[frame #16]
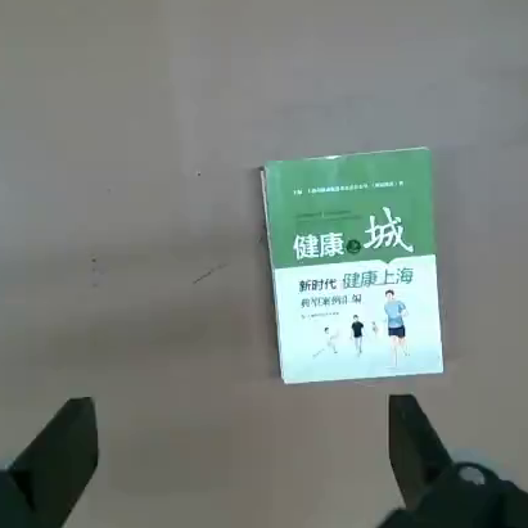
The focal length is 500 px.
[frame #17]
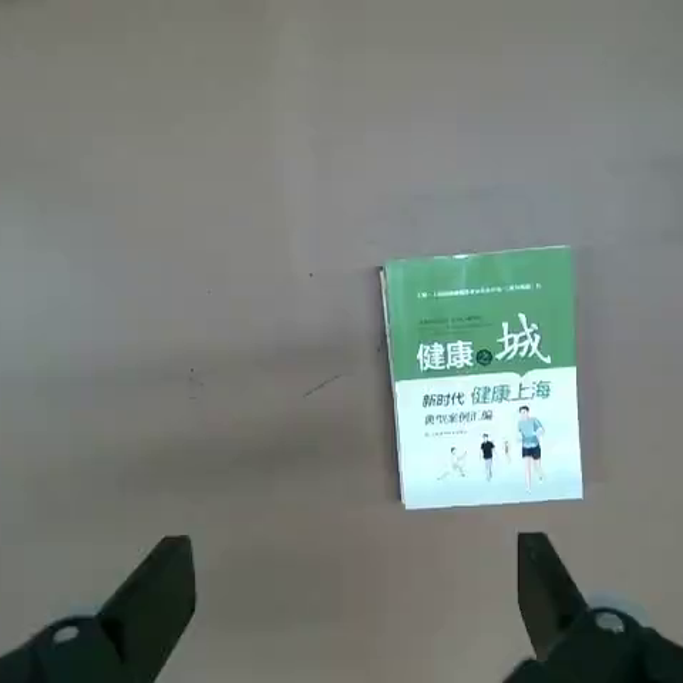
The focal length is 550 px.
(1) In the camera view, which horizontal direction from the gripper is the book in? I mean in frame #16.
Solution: right
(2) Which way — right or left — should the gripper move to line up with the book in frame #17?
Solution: right
